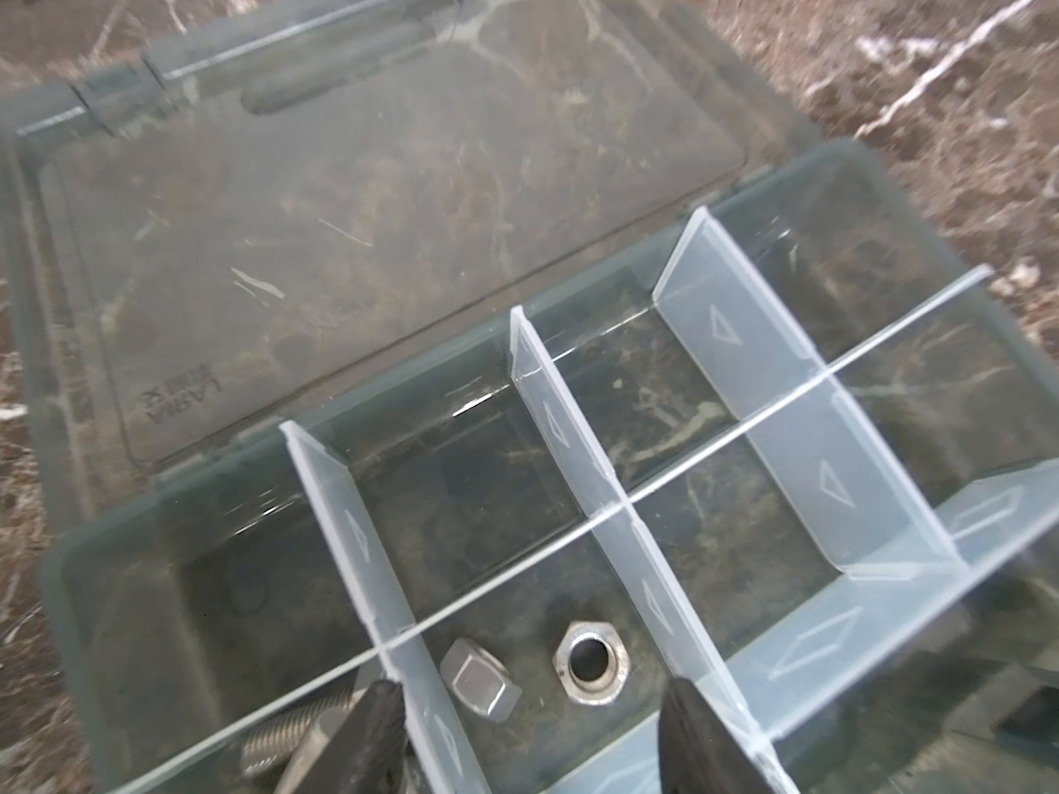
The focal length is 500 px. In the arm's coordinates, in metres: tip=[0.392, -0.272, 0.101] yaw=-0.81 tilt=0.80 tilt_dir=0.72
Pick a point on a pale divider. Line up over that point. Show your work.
Pale divider: pixel (439, 747)
Where the gripper would land: (518, 661)
Error right in the image ≈ -0.022 m
Error up in the image ≈ -0.015 m
Image right, in the arm's axes = (cos(yaw), sin(yaw)) = (cos(-0.81), sin(-0.81)) = (0.689, -0.724)
Image up, in the arm's axes = (-sin(yaw), cos(yaw)) = (0.724, 0.689)
Move = error right × image right + error up × image up = -0.022 × (0.689, -0.724) + (-0.015) × (0.724, 0.689) = (-0.026, 0.006) m
Goal = tip + move = (0.392, -0.272) + (-0.026, 0.006) = (0.366, -0.266) m
Distance to move = √((-0.026)² + 0.006²) = 0.027 m
Lined up to begin with (within 0.02 m)? 0.027 ≥ 0.02, so no
